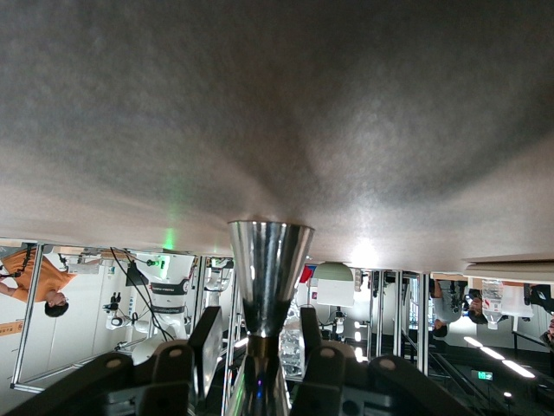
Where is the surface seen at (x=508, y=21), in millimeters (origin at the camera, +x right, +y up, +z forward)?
(16, 13, 23)

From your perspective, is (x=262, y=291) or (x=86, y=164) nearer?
(x=86, y=164)

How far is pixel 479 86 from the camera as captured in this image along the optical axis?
0.109 ft

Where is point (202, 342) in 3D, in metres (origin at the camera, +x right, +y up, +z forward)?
(-0.030, -0.050, 0.127)

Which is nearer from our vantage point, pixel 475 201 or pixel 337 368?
pixel 475 201

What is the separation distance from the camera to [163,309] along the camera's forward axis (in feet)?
3.69

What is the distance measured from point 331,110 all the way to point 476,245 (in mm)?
195

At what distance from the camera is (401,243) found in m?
0.21

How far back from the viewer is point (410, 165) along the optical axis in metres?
0.06

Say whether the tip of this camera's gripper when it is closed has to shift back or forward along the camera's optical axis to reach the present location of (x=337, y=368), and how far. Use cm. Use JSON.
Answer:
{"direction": "back", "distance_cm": 5.6}

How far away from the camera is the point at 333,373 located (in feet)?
0.34

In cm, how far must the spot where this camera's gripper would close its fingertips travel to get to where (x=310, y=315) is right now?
3.3

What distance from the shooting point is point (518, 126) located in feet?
0.14

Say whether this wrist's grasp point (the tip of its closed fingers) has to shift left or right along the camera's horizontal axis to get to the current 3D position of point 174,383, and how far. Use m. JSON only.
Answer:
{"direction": "left", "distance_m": 0.019}

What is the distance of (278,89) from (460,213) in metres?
0.09

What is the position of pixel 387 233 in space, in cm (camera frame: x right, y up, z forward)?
(5.2, -1.1, 16.2)

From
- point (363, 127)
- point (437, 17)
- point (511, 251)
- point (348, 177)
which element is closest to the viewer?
point (437, 17)

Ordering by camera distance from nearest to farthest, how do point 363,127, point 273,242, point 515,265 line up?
point 363,127
point 273,242
point 515,265

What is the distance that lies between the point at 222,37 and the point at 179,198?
85mm

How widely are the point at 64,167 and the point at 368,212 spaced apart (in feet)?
0.29

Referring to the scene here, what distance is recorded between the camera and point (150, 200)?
0.382ft

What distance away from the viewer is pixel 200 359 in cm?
12.5

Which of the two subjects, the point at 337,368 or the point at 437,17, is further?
the point at 337,368

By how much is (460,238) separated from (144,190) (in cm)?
14.9

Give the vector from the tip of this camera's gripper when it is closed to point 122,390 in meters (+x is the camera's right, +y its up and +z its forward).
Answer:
(-0.039, 0.006, -0.060)

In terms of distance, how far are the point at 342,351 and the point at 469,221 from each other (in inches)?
2.48

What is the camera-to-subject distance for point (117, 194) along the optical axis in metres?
0.11
